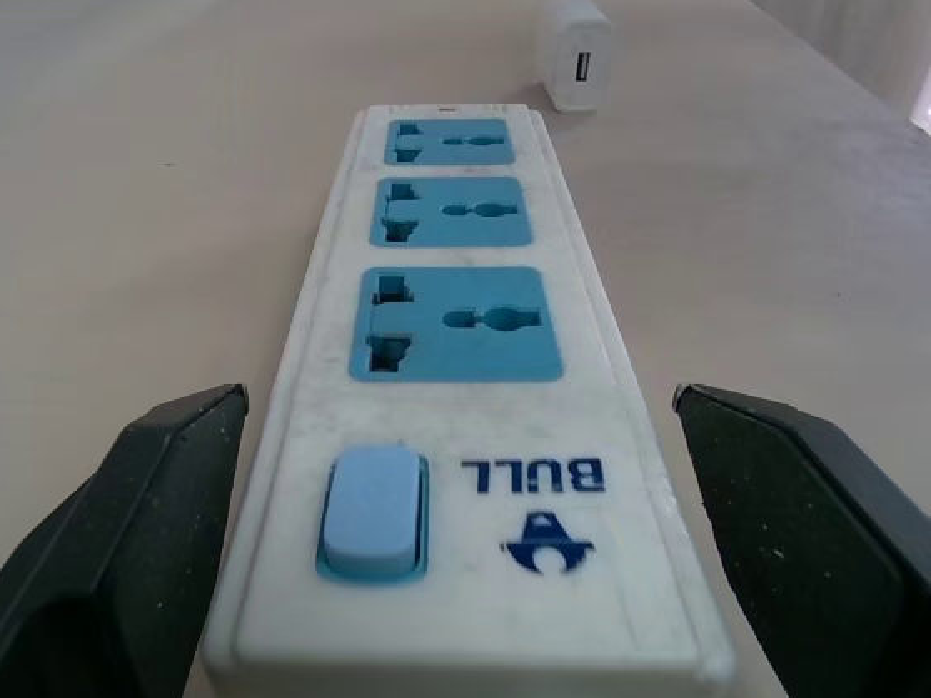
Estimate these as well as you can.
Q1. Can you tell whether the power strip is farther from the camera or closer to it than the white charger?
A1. Closer.

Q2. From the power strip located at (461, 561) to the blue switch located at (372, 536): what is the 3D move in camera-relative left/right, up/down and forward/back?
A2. 10 mm to the left, then 3 mm up, then 1 mm back.

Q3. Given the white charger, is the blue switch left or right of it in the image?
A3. Left.

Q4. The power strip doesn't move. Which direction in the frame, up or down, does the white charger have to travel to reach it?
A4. Down.

